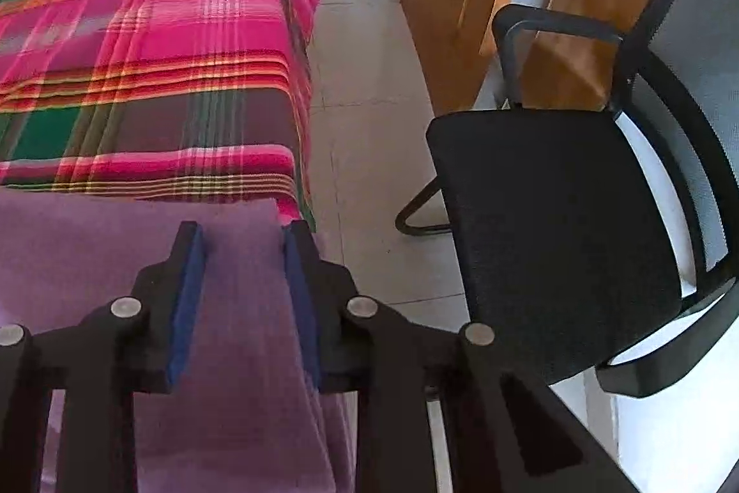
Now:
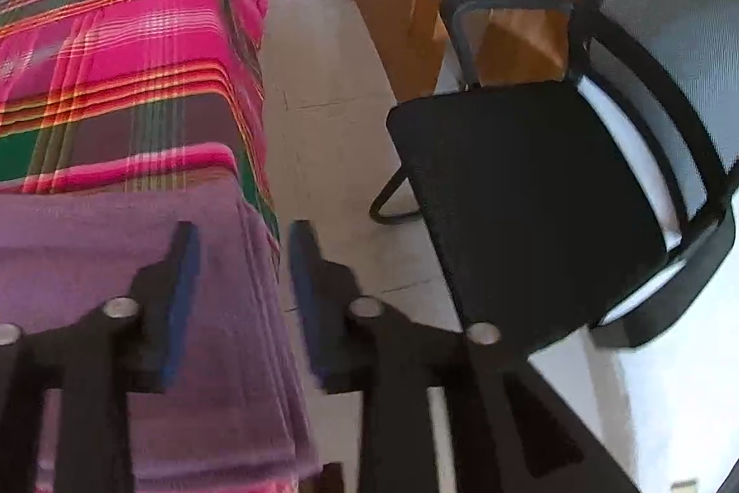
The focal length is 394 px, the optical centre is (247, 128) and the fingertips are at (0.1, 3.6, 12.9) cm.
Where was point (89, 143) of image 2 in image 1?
[136, 128]
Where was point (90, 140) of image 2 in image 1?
[137, 125]
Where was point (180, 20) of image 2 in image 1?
[242, 6]
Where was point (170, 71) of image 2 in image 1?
[230, 60]
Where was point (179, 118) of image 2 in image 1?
[239, 112]
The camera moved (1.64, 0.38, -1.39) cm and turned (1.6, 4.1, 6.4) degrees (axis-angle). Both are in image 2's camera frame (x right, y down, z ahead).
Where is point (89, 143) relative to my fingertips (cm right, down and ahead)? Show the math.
Same point in image 1: (136, 128)
Lens distortion: too large to triangulate
Depth ~ 18.8 cm
Right of the camera ~ -8.0 cm
Down from the camera ~ 0.8 cm
From the fingertips = (right, down, depth) - fingertips = (-8.0, 0.8, 18.8) - (0.1, 3.6, 12.9) = (-8.1, -2.8, 5.9) cm
Between the fingers? no
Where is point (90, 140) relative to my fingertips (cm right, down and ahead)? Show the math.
Same point in image 1: (137, 125)
Lens distortion: too large to triangulate
Depth ~ 18.9 cm
Right of the camera ~ -8.0 cm
Down from the camera ~ 0.6 cm
From the fingertips = (right, down, depth) - fingertips = (-8.0, 0.6, 18.9) - (0.1, 3.6, 12.9) = (-8.1, -3.0, 6.0) cm
Between the fingers? no
